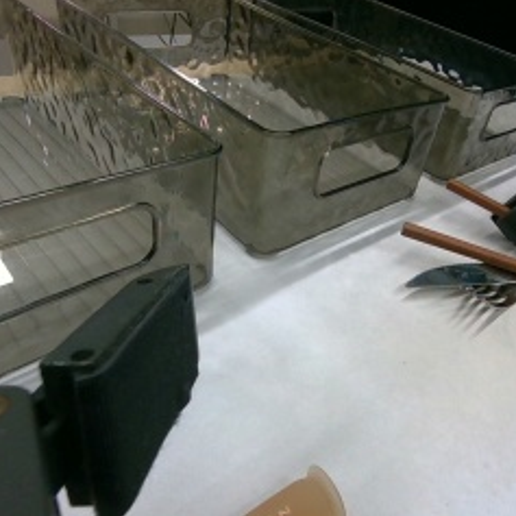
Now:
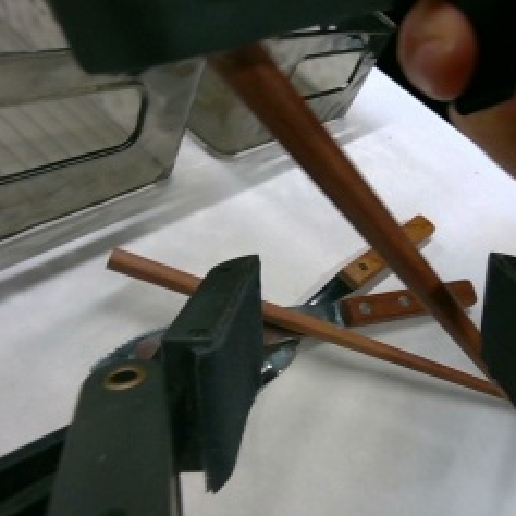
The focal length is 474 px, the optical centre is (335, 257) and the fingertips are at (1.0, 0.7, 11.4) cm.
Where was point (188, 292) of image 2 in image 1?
[456, 250]
